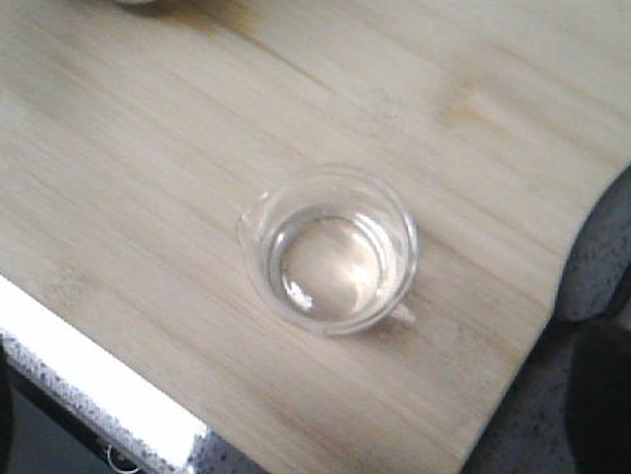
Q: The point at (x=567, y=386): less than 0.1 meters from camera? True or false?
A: false
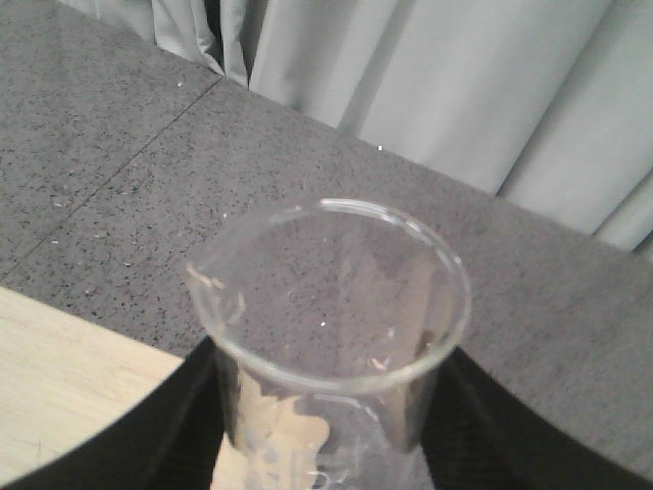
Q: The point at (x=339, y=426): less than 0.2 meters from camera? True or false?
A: true
